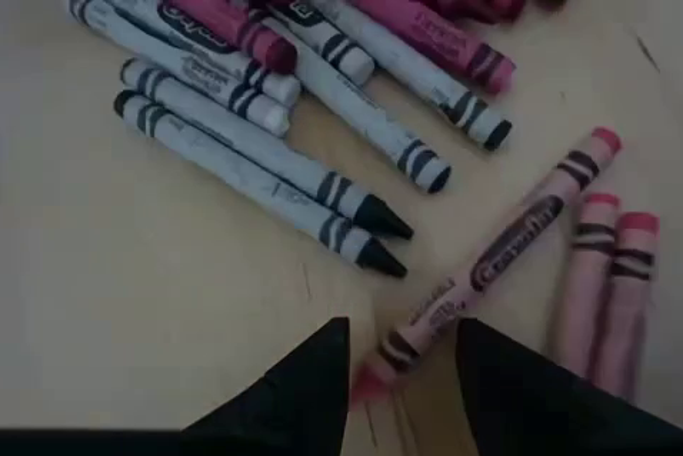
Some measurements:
Prompt: Seen from the wrist camera, is moving the grey crayon at pixel x=417, y=73 toward the silvery-grey crayon at pixel x=300, y=170 a move to the right or to the left?
Response: left

Prompt: Which direction should the gripper move sideways to line up with the pink crayon at pixel x=596, y=235?
Response: right

Prompt: To reach the pink crayon at pixel x=596, y=235, which vertical direction in the picture must the grey crayon at pixel x=417, y=73 travel?
Response: down

Prompt: Which way does the grey crayon at pixel x=417, y=73 have to go in the picture to reach the silvery-grey crayon at pixel x=300, y=170? Up or down?
Response: down

